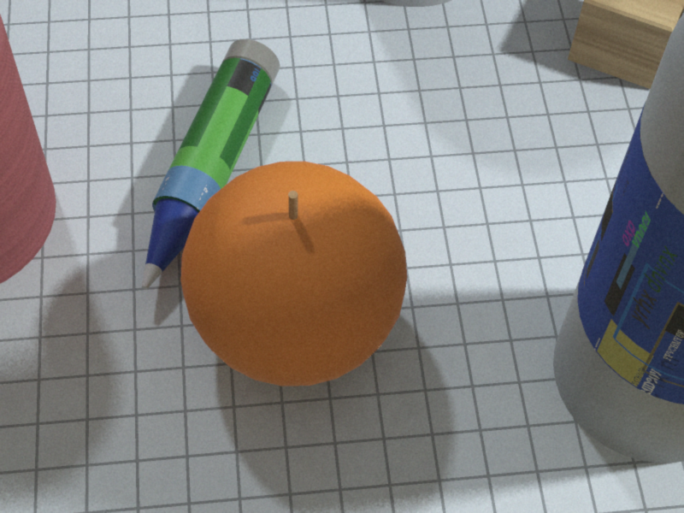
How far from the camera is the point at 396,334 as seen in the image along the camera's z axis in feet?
1.239

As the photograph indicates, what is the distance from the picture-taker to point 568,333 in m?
0.352

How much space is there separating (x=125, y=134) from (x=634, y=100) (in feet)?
0.588

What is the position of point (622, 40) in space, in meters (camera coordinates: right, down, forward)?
(0.097, -0.075, 0.418)

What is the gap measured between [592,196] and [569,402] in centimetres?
8.0

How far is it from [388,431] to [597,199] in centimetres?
11.1

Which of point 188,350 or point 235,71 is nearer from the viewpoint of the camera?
point 188,350

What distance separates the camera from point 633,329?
0.308 meters

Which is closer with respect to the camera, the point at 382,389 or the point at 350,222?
the point at 350,222

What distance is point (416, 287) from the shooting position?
1.269ft

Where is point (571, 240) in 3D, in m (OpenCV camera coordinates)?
(0.075, -0.005, 0.398)

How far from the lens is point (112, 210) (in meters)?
0.399

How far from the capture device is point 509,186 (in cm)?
40.8

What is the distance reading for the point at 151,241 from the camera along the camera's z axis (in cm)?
37.8

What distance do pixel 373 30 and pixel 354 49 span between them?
0.038 feet

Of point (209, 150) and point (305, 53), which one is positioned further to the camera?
point (305, 53)

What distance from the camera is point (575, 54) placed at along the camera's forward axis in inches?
17.07
